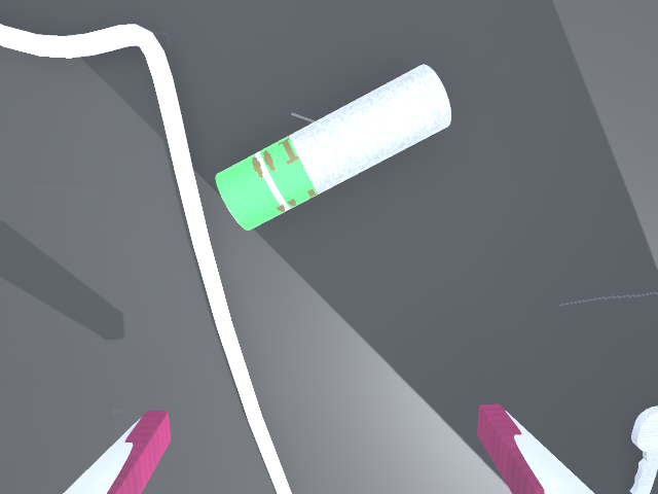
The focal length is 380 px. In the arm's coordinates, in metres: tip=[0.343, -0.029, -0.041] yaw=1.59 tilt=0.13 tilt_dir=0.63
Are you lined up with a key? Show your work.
Key: pixel (649, 449)
Spot straight below the gripper: (318, 366)
Gap right in the image ≈ 0.141 m
Gap up in the image ≈ -0.049 m
Image right, in the arm's axes = (cos(yaw), sin(yaw)) = (cos(1.59), sin(1.59)) = (-0.019, 1.000)
Image up, in the arm's axes = (-sin(yaw), cos(yaw)) = (-1.000, -0.019)
Move = gap right × image right + gap up × image up = 0.141 × (-0.019, 1.000) + (-0.049) × (-1.000, -0.019) = (0.046, 0.142) m
New position = tip + move = (0.343, -0.029) + (0.046, 0.142) = (0.389, 0.113) m
Length of the move = √(0.046² + 0.142²) = 0.149 m
Lined up (within 0.02 m)? 0.149 ≥ 0.02, so no
